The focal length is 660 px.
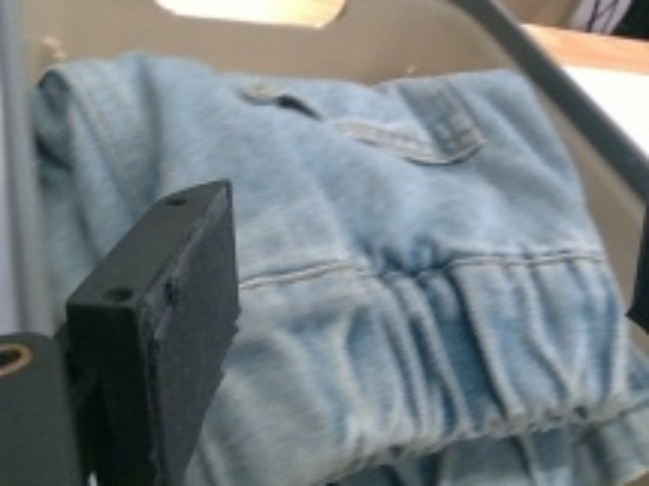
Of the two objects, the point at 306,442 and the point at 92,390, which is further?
the point at 306,442

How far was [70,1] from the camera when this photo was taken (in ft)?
0.788

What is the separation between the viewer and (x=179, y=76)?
19.0 centimetres

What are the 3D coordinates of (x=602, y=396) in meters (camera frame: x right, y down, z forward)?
(0.073, 0.040, 0.167)

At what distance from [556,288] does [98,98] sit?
13.7 centimetres

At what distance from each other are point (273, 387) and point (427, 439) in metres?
0.039

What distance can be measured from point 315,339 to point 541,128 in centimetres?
13.2

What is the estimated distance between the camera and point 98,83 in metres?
0.185

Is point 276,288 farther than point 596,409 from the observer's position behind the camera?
No

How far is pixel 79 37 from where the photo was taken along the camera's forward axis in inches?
9.88

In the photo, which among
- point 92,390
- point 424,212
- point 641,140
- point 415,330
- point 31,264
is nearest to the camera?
point 92,390

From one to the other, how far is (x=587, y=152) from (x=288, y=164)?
12.6 centimetres

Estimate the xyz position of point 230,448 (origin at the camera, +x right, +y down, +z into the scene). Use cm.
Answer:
(-2.0, 4.5, 14.8)

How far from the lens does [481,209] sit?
20.7cm

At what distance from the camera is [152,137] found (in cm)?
17.8

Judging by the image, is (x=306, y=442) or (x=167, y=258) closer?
(x=167, y=258)

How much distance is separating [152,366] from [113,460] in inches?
0.47

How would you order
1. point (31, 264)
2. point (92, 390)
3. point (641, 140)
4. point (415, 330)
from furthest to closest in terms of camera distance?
point (641, 140) > point (415, 330) > point (31, 264) > point (92, 390)

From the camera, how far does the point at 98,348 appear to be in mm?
71

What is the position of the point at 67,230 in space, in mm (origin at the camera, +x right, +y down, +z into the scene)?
(-65, -3, 173)

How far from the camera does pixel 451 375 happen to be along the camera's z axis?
16.3 cm

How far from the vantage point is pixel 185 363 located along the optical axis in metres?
0.081
